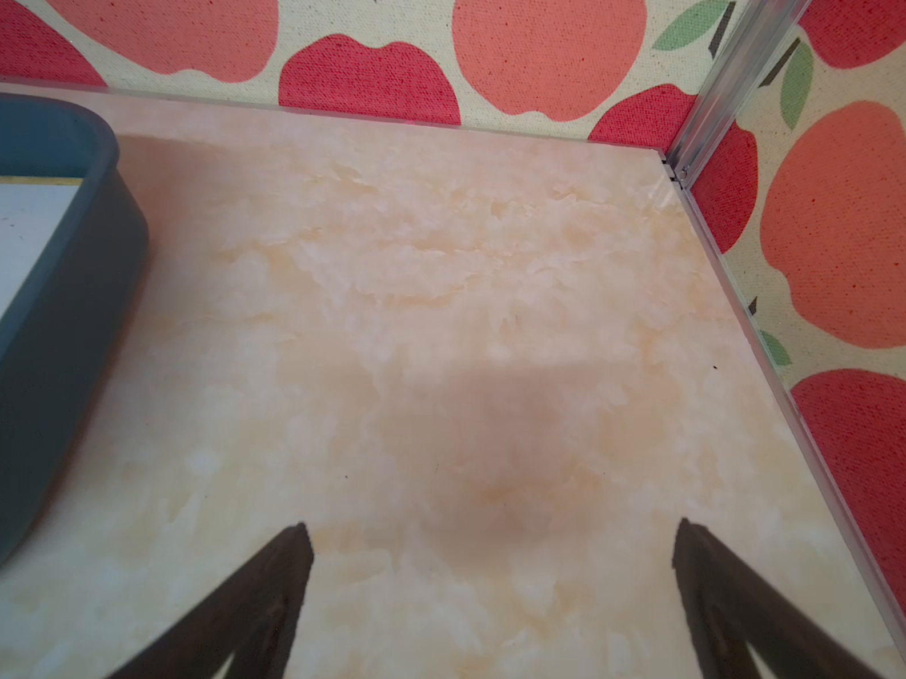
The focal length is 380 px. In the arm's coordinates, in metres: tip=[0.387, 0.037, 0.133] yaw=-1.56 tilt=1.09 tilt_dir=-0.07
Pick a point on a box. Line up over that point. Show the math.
Box: pixel (57, 285)
Spot straight below the gripper: (449, 591)
Offset right in the picture: about -0.188 m
Offset up in the picture: about 0.100 m
Picture right, in the arm's axes = (cos(yaw), sin(yaw)) = (cos(-1.56), sin(-1.56)) = (0.011, -1.000)
Picture up, in the arm's axes = (-sin(yaw), cos(yaw)) = (1.000, 0.011)
Move = offset right * picture right + offset up * picture up = -0.188 * (0.011, -1.000) + 0.100 * (1.000, 0.011) = (0.098, 0.189) m
Goal = tip + move = (0.387, 0.037) + (0.098, 0.189) = (0.485, 0.226) m
Distance to move = sqrt(0.098^2 + 0.189^2) = 0.213 m
Lined up to begin with (within 0.02 m)? 0.213 >= 0.02, so no
